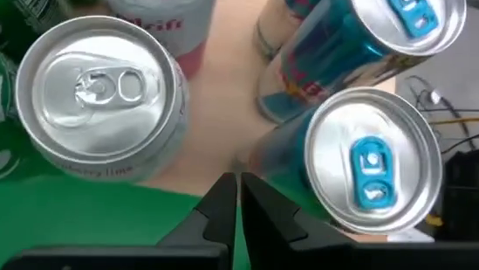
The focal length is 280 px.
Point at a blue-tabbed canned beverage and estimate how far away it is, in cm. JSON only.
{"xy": [378, 26], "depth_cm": 10.8}
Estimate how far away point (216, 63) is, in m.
0.235
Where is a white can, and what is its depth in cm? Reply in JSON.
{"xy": [102, 96], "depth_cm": 9.9}
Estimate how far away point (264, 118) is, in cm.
23.3
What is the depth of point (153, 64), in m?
0.105
